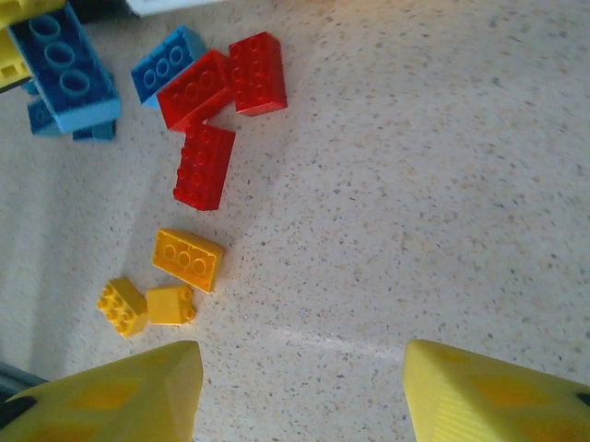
> Could you work out how the studded yellow brick at (x=123, y=306) must move to reach the yellow lego at (x=191, y=258), in terms of the camera's left/right, up/down and forward/back? Report lengths in centimeters.
right 7.5, up 4.8 and back 4.3
> In the robot's view, is the yellow lego at (x=191, y=258) wider than 1.8 centimetres? (yes/no)
Yes
> With the gripper fingers opening to 6 centimetres, is the studded yellow brick at (x=123, y=306) too wide to fit between them? (yes/no)
No
